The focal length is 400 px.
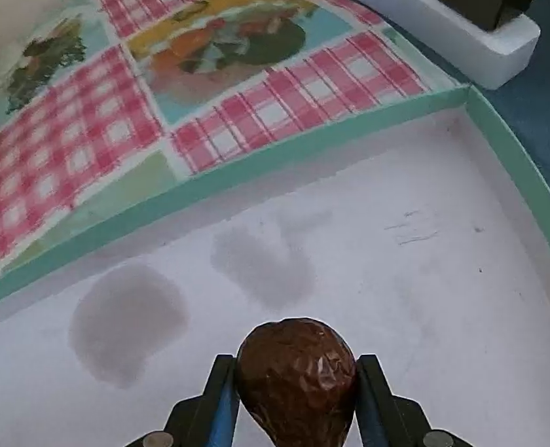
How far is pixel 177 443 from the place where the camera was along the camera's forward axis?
2.88 inches

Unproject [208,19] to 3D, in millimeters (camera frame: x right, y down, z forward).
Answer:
(-45, -137, 243)

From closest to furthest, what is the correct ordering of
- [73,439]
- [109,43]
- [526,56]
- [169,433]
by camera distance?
[169,433] → [73,439] → [526,56] → [109,43]

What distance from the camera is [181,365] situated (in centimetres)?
15.4

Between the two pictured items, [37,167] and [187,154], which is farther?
[37,167]

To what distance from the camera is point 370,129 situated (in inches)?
6.29

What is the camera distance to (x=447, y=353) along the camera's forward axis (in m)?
0.14

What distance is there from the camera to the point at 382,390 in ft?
0.30

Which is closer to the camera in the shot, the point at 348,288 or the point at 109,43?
the point at 348,288

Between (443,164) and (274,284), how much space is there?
0.09 m

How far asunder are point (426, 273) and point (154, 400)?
0.12 meters

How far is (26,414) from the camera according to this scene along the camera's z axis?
0.16 m

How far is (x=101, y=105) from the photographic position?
22.2 cm

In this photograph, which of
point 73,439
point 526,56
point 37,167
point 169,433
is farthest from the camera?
point 37,167

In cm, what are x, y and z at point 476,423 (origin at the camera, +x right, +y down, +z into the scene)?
(7.7, 7.5, 12.5)

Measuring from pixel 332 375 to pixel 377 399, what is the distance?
0.01 metres

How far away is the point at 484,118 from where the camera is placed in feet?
0.49

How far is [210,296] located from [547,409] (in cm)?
14.8

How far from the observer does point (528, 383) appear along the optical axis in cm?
12.7

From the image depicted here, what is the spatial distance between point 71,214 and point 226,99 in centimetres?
9.9

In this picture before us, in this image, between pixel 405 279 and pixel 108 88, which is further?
pixel 108 88

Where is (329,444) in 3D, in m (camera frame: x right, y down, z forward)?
(0.015, 0.061, 0.100)
